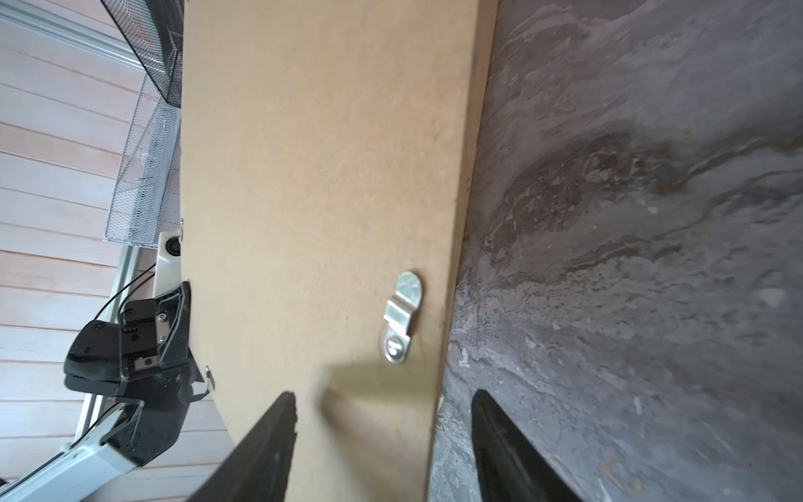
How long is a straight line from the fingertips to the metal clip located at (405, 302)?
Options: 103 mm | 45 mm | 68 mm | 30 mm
45 mm
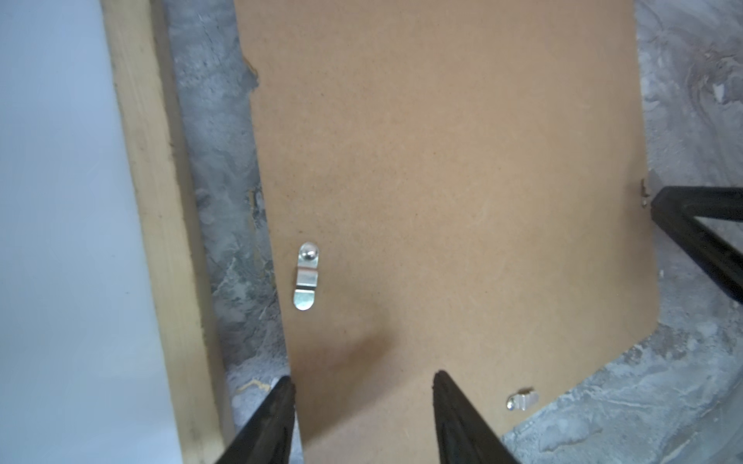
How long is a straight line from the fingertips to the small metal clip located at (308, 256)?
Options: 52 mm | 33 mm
52 mm
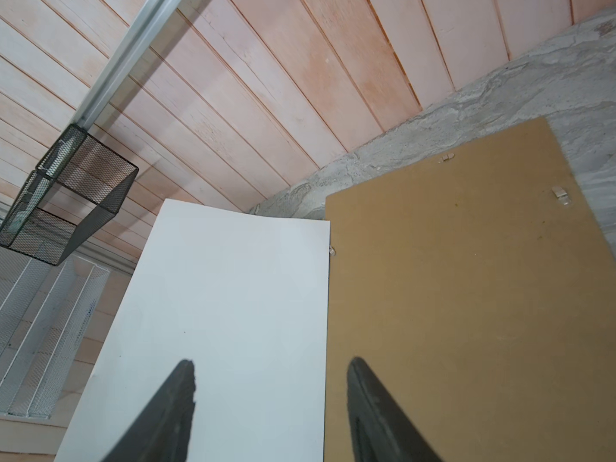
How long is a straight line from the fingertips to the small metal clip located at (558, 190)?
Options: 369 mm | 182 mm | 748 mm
369 mm
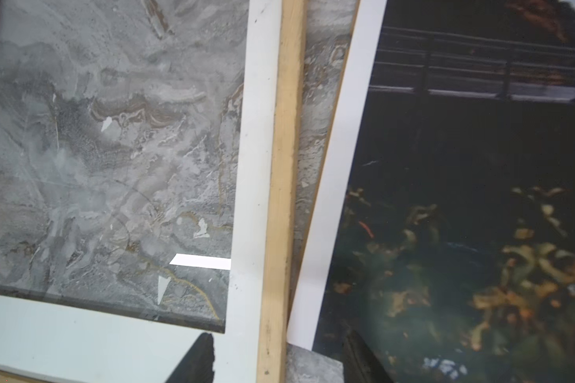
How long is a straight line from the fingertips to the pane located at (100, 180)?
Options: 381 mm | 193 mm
193 mm
